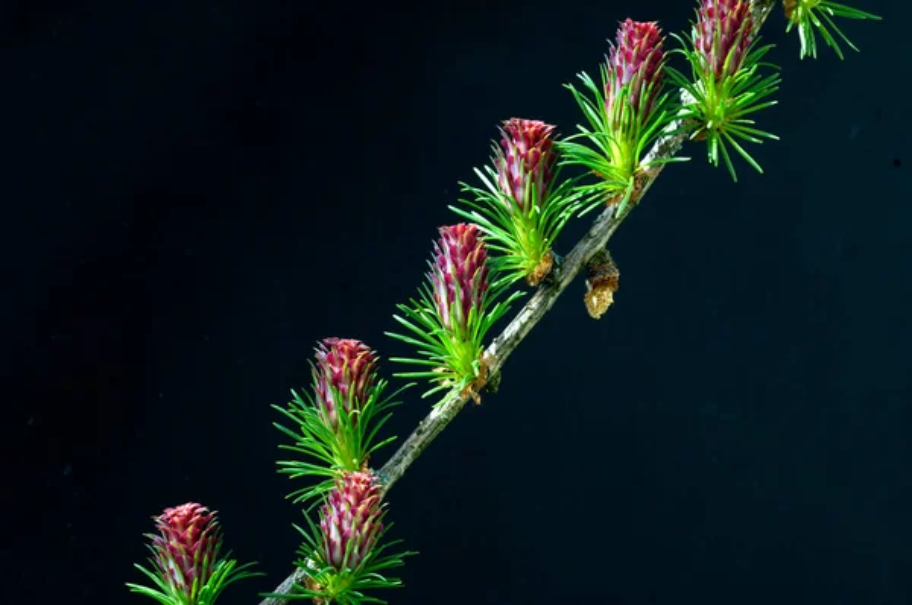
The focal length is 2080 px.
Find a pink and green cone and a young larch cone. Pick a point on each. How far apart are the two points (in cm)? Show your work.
Pink and green cone: at (622, 114), depth ~ 27.0 cm
Young larch cone: at (459, 274), depth ~ 27.1 cm
Gap across the image ~ 3.0 cm
Depth gap = 27.1 - 27.0 = 0.1 cm
Straight-line distance = sqrt(gap across the image**2 + depth gap**2) = sqrt(3.0**2 + 0.1**2) = 3.0 cm
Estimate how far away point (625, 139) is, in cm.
27.2
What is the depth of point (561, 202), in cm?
27.3
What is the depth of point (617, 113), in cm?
27.1
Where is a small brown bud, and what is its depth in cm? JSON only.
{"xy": [601, 283], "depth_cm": 27.9}
